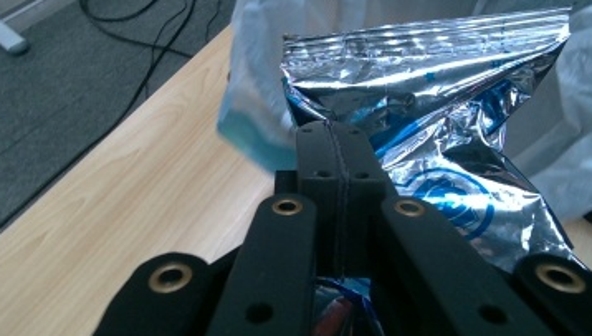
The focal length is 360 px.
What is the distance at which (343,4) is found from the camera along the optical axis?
0.294 meters

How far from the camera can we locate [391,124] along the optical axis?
141 mm

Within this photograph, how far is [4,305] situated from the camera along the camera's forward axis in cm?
37.4

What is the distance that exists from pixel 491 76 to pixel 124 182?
0.418 meters

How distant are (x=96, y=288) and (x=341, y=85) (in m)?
0.372

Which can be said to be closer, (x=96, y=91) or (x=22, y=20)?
(x=96, y=91)

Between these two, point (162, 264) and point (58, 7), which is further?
point (58, 7)

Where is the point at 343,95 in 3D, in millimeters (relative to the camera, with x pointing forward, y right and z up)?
(140, 19, 29)

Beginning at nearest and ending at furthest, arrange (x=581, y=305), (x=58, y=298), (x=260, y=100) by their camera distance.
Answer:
(x=581, y=305)
(x=260, y=100)
(x=58, y=298)

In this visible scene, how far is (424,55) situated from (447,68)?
1.1 cm

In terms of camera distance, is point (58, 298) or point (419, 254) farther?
point (58, 298)

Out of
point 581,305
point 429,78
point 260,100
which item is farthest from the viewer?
point 260,100

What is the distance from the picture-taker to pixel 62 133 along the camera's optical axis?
1.179 meters

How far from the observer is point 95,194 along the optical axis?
0.431 meters

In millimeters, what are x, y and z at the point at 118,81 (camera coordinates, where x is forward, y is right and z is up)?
(1283, -633, 307)

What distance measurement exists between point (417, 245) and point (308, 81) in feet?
0.306

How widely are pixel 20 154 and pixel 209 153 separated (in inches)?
39.86

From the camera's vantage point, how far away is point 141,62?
1329mm

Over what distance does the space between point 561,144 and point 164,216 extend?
1.272ft

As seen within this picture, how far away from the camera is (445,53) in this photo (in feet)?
0.466

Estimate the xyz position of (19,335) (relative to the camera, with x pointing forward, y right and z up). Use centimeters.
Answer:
(36.4, -27.4, -16.5)

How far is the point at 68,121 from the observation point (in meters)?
1.202

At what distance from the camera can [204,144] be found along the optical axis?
0.469 m
